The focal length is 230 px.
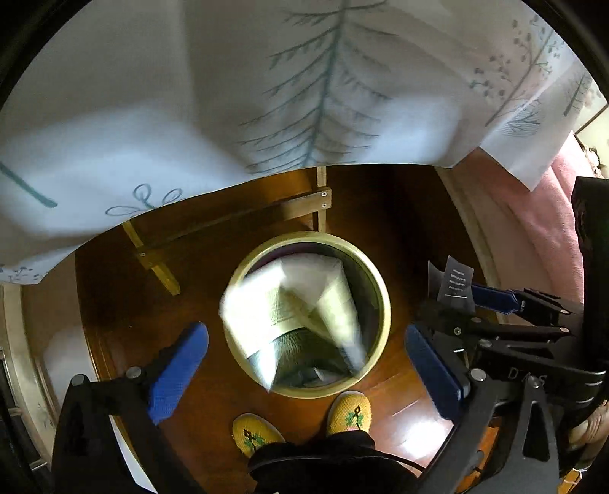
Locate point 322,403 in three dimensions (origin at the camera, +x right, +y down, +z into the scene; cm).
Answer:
(4.6, 36.2, 49.2)

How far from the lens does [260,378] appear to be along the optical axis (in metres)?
0.271

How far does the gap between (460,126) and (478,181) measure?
267 mm

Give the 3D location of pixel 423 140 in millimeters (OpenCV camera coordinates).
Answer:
(68, -66, 110)

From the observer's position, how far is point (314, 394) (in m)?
0.273

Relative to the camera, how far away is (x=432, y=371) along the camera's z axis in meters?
0.072

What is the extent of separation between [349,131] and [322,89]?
3.0 centimetres

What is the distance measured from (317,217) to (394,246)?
240 millimetres

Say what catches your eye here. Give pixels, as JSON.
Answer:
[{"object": "green snack box", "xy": [293, 304]}, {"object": "pink bedspread", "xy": [552, 213]}]

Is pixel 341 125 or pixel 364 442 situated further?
pixel 364 442

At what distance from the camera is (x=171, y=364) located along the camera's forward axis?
74 mm

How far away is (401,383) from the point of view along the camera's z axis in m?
0.514

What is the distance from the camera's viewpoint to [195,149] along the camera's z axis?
7.4cm

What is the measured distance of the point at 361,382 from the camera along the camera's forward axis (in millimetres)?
510

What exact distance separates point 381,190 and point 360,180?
0.222 feet

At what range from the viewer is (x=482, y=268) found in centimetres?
34.3

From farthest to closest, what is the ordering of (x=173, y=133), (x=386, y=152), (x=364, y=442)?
(x=364, y=442), (x=386, y=152), (x=173, y=133)

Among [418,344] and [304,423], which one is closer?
[418,344]
